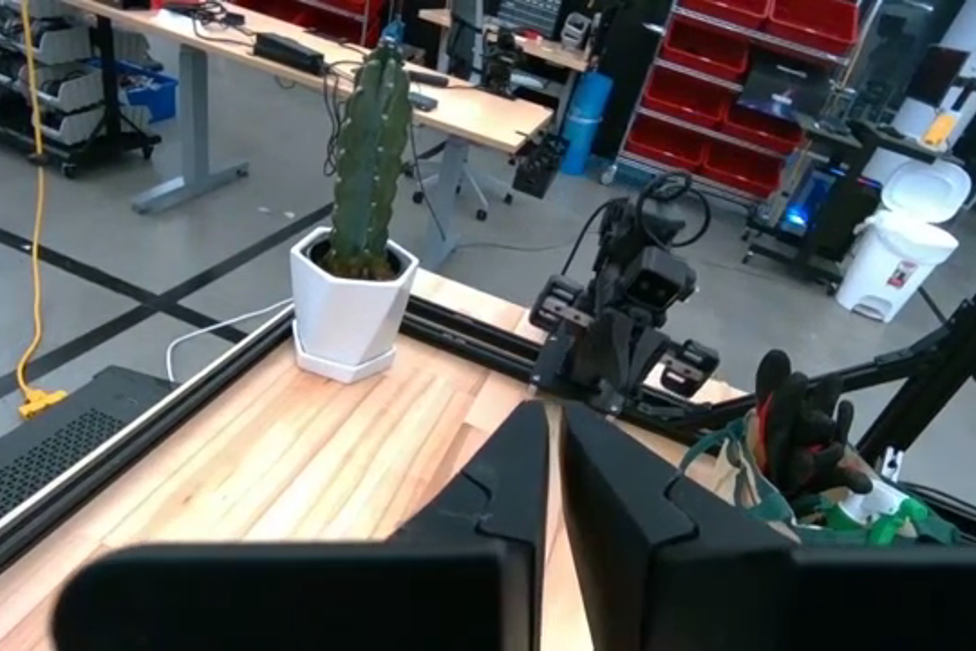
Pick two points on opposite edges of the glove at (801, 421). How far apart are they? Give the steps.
True size ≈ 13.1 cm
Edges: (784, 353), (819, 492)
Apparent size = √((819 − 784)² + (492 − 353)²) = 143 px
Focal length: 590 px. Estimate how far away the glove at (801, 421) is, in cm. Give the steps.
Distance from the camera = focal length × true size ÷ apparent size = 590 × 13.1 ÷ 143 = 54.0 cm
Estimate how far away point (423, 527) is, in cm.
6.3
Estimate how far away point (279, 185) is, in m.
3.06
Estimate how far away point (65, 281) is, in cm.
202.0
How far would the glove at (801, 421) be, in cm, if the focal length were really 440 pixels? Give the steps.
Distance from the camera = focal length × true size ÷ apparent size = 440 × 13.1 ÷ 143 = 40.3 cm
